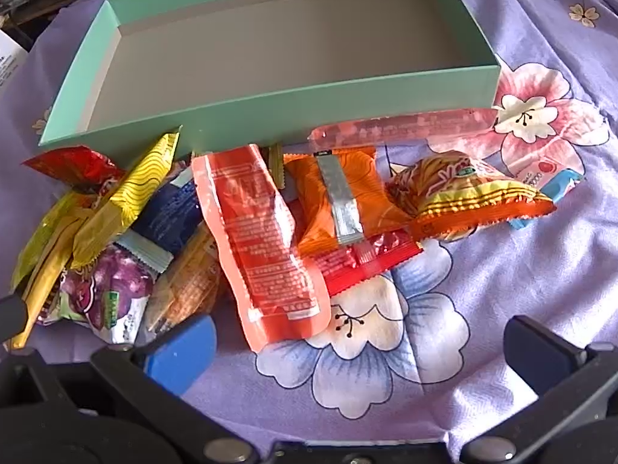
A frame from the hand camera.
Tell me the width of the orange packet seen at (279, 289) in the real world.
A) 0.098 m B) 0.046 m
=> B
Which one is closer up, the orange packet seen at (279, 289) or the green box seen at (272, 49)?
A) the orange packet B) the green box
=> A
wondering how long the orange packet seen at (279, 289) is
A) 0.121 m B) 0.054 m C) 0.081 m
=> A
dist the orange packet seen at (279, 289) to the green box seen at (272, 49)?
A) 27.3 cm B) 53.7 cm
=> A
